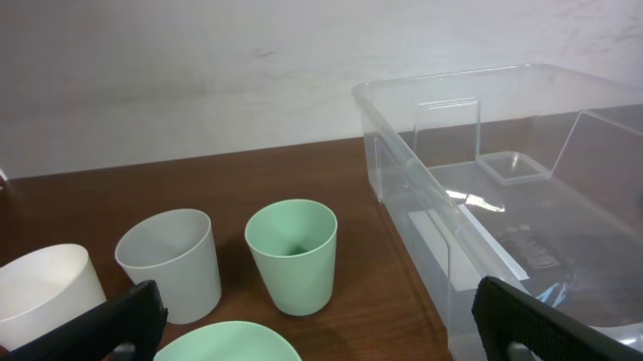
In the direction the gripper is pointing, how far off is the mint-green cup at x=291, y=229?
19.2 cm

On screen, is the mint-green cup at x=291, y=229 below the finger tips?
No

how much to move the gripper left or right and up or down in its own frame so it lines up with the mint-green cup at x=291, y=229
Left 3.0 cm and down 10.8 cm

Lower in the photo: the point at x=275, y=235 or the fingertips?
The fingertips

